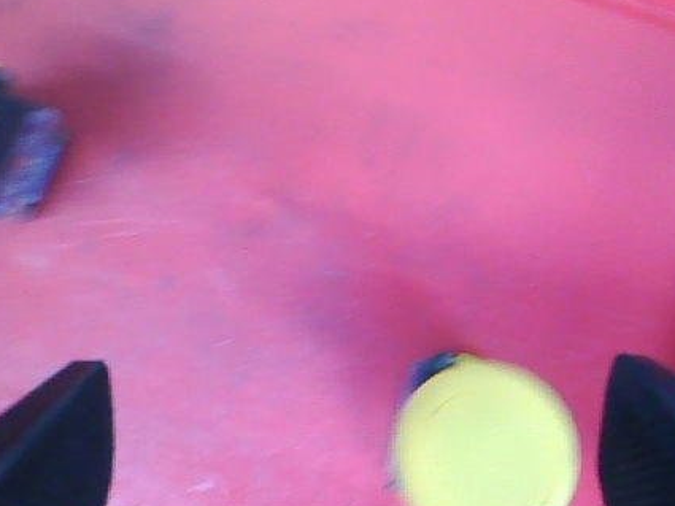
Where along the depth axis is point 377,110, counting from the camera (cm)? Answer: 25.9 cm
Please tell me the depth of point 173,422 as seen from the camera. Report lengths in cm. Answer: 24.3 cm
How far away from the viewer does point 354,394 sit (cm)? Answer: 24.3 cm
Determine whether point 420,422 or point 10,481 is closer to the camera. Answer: point 10,481
